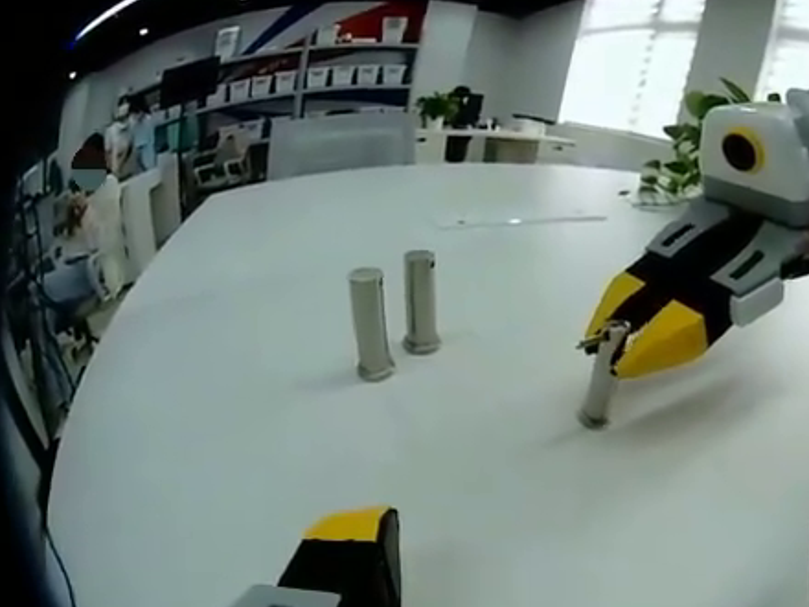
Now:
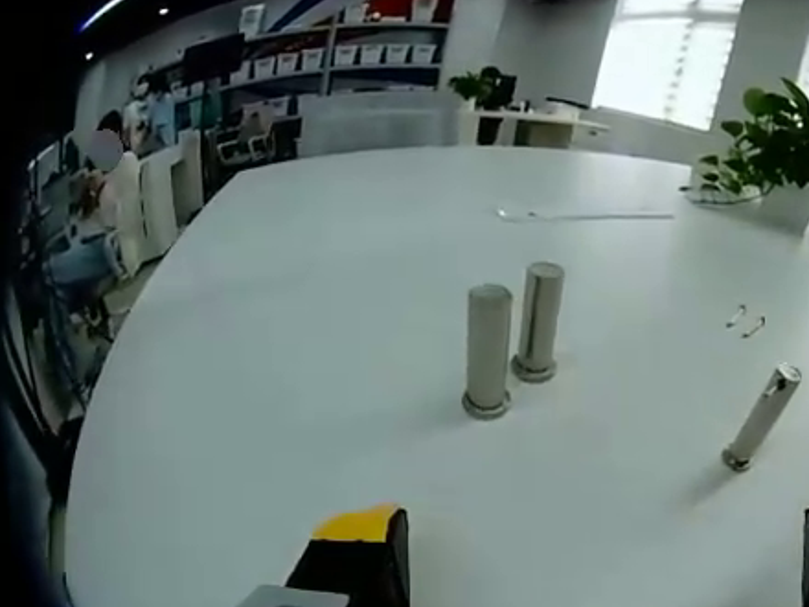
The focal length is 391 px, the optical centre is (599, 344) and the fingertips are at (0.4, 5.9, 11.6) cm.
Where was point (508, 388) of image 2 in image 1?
[393, 358]
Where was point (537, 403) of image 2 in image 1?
[418, 372]
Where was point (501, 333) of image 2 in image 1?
[377, 309]
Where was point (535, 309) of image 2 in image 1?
[413, 291]
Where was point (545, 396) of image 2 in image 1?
[426, 366]
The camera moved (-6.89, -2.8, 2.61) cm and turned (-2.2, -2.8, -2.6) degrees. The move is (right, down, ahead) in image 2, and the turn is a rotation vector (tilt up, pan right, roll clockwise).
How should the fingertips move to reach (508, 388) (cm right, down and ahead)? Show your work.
Same point in image 1: (393, 358)
Lens distortion: too large to triangulate
Depth ≈ 21.0 cm
Right of the camera = (x - centre x) × depth / focal length = (508 - 599) × 21.0 / 391 = -4.9 cm
Down from the camera = (y - centre y) × depth / focal length = (388 - 344) × 21.0 / 391 = 2.4 cm
Offset = (right, down, depth) - fingertips = (-4.9, 2.4, 21.0) - (0.4, 5.9, 11.6) = (-5.3, -3.5, 9.4) cm
Between the fingers? no
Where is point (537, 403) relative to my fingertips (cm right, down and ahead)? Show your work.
Same point in image 1: (418, 372)
Lens distortion: too large to triangulate
Depth ≈ 20.5 cm
Right of the camera = (x - centre x) × depth / focal length = (537 - 599) × 20.5 / 391 = -3.3 cm
Down from the camera = (y - centre y) × depth / focal length = (403 - 344) × 20.5 / 391 = 3.1 cm
Offset = (right, down, depth) - fingertips = (-3.3, 3.1, 20.5) - (0.4, 5.9, 11.6) = (-3.7, -2.8, 8.9) cm
Between the fingers? no
